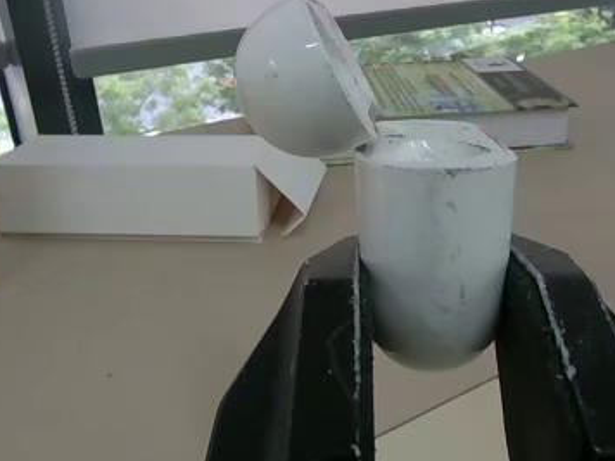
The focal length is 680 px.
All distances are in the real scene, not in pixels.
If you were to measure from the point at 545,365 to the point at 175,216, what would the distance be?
0.397 meters

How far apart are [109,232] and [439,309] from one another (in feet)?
1.348

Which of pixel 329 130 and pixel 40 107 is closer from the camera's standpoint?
pixel 329 130

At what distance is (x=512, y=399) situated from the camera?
80 mm

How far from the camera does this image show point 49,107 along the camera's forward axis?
70.8 cm

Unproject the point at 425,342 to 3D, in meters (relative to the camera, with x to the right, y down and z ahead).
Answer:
(0.015, 0.014, 0.085)

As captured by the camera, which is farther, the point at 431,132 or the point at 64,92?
the point at 64,92

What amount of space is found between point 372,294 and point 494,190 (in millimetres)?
20

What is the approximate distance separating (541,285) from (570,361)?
13 millimetres

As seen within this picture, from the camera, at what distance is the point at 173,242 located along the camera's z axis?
1.510 ft

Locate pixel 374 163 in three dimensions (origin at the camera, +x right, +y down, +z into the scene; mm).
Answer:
(8, -8, 81)

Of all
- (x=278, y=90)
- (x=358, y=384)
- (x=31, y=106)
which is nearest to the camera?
(x=358, y=384)

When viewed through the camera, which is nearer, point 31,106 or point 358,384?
point 358,384

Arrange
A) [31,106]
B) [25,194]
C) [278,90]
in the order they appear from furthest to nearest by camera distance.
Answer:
[31,106] > [25,194] > [278,90]

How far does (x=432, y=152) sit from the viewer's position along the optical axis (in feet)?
0.264

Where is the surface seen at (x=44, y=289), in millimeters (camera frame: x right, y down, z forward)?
(-155, 35, 423)

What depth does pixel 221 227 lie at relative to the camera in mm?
447

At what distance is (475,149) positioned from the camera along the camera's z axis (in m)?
0.081

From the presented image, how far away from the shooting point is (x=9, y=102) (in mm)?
756

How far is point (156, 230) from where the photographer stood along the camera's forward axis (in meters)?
0.458

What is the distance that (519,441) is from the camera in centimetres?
7.7

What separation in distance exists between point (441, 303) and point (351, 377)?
0.068 ft
